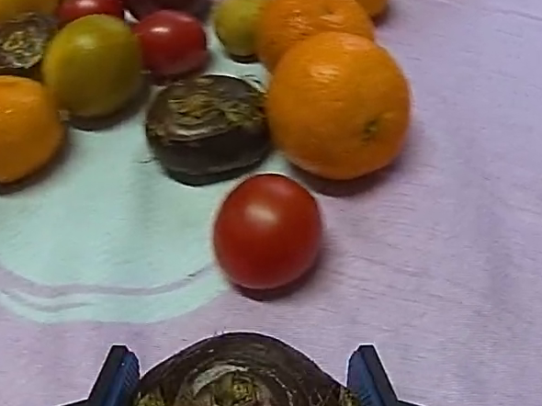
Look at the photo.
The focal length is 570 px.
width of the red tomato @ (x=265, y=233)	1in
